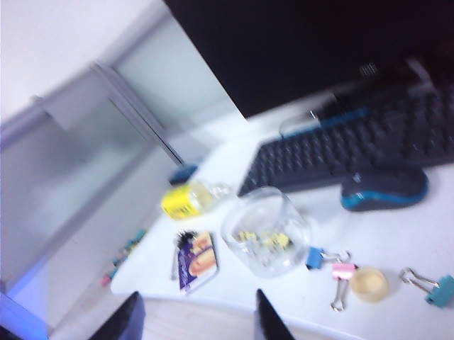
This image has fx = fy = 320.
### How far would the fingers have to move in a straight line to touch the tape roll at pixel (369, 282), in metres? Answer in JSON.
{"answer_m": 0.270}

